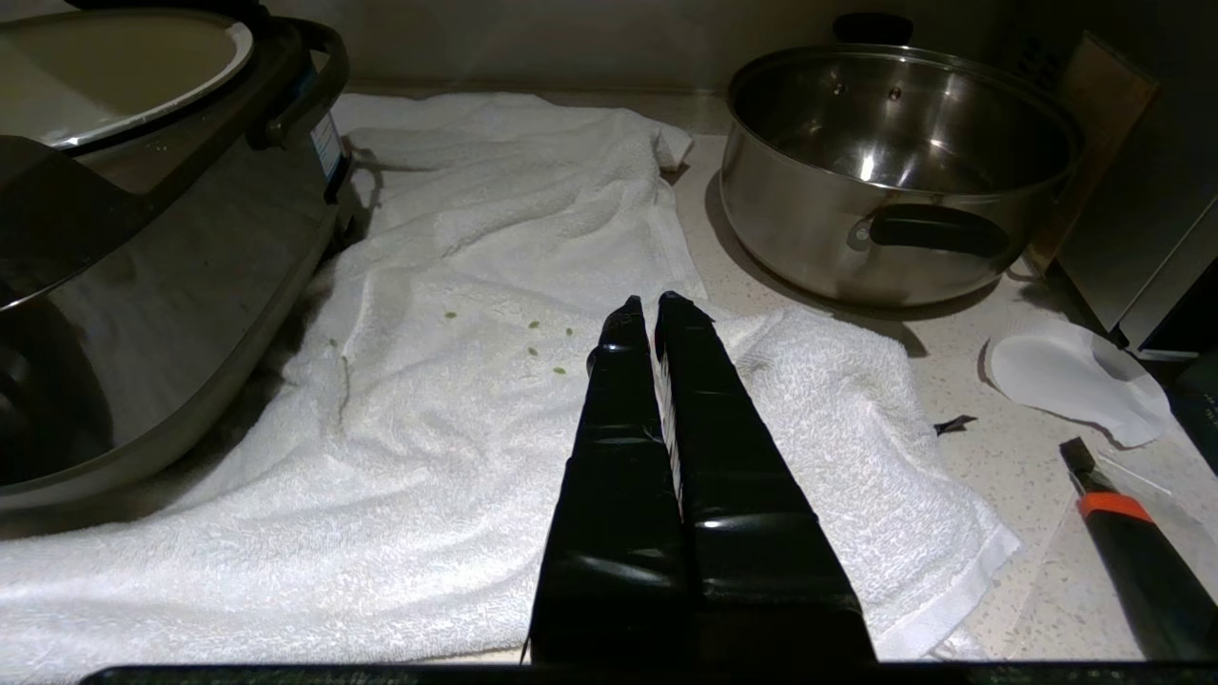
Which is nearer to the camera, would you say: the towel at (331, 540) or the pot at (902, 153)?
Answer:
The towel
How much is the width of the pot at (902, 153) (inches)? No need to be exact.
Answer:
9 inches
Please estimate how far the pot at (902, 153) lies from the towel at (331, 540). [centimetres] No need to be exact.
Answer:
54 centimetres
